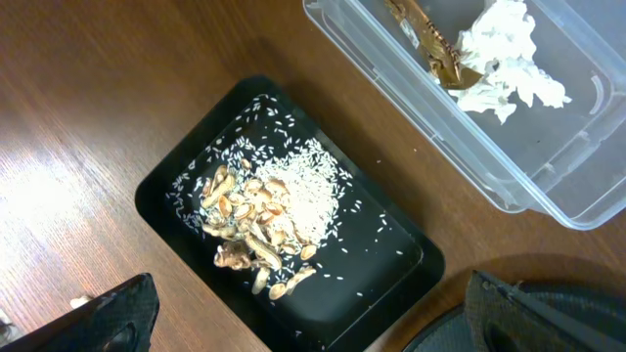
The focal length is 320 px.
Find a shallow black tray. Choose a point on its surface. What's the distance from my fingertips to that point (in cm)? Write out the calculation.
Where the fingertips would meet: pixel (311, 290), depth ≈ 9.5 cm
Shallow black tray: pixel (325, 318), depth ≈ 34.4 cm
Forward = object depth - fingertip depth = 34.4 - 9.5 = 24.9 cm
Right of the fingertips ≈ 1.3 cm
Down from the fingertips ≈ 11.9 cm
Distance = √(forward² + right² + down²) = √(24.9² + 1.3² + 11.9²) = 27.6 cm
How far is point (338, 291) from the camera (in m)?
0.34
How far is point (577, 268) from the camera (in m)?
0.33
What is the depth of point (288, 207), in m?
0.34
